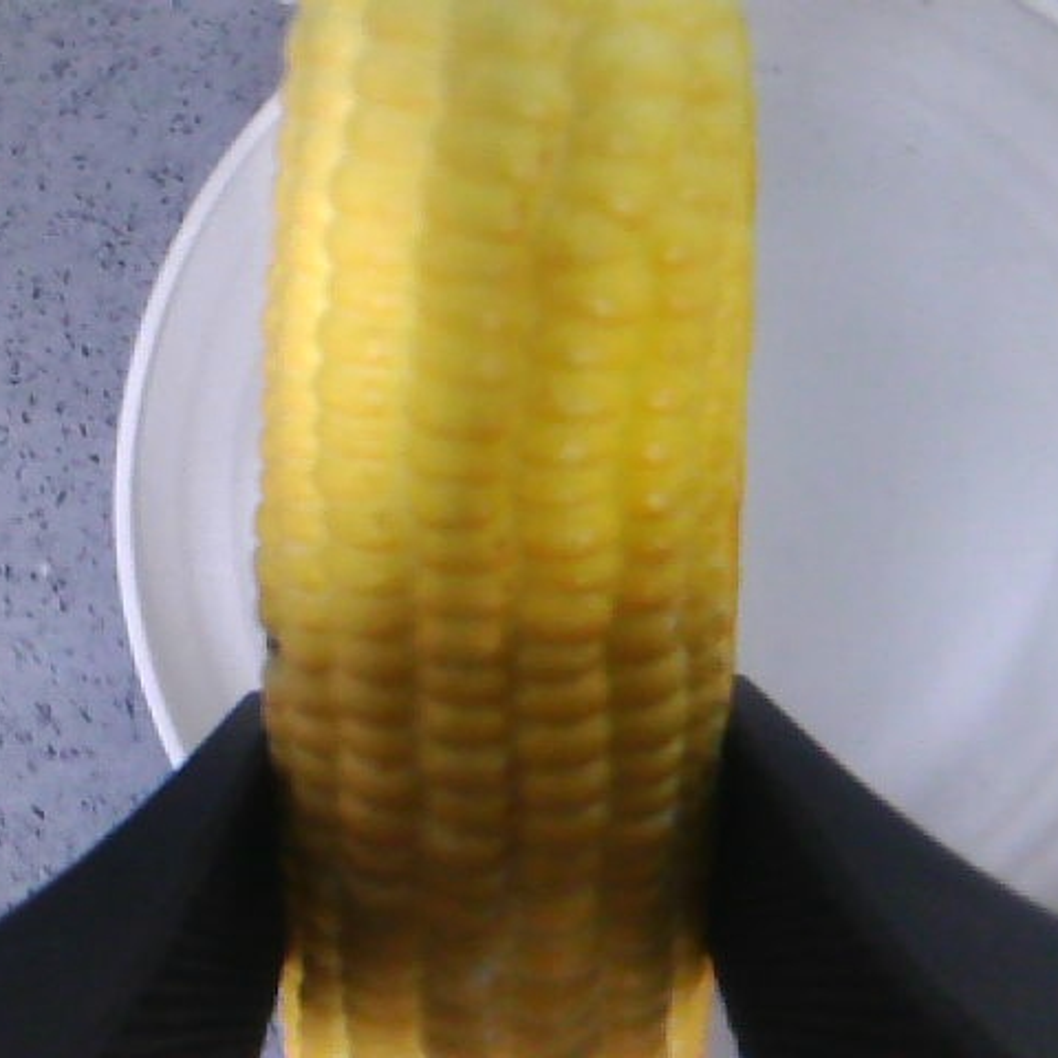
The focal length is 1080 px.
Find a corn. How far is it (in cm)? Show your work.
Position in the image: (510, 314)
Edge pixels: (258, 517), (734, 538)
Size in the image = √((734 - 258)² + (538 - 517)²) = 476 px
Physical size ≈ 4.1 cm
Depth = focal length × physical size / size in the image = 1080 × 4.1 / 476 = 9.3 cm
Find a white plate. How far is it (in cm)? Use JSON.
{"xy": [986, 574], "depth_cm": 19.3}
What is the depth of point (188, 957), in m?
0.08
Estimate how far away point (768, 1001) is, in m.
0.06
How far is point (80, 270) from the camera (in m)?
0.24
